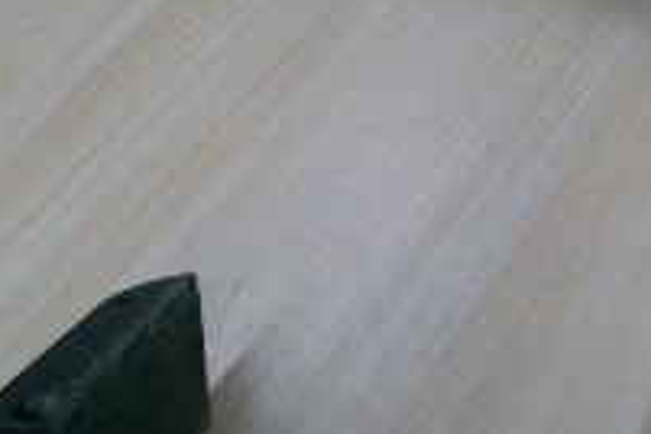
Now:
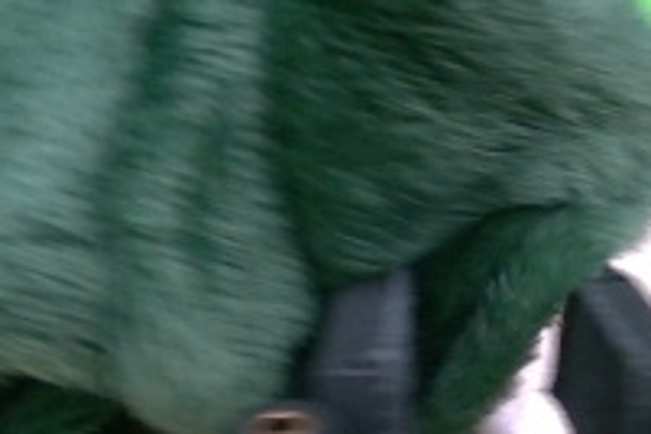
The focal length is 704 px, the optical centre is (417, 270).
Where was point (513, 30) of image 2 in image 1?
out of view
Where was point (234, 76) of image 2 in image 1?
out of view
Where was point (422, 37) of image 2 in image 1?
out of view
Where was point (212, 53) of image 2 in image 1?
out of view
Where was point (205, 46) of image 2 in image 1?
out of view
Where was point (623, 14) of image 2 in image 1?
out of view
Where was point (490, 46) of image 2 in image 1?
out of view
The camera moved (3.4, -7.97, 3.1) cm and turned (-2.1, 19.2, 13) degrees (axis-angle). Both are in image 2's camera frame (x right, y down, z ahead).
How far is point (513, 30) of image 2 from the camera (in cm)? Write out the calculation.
Same point in image 1: out of view, so can't triangulate
Depth ~ 7.7 cm
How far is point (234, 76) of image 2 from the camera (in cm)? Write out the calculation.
Same point in image 1: out of view, so can't triangulate
Depth ~ 8.4 cm
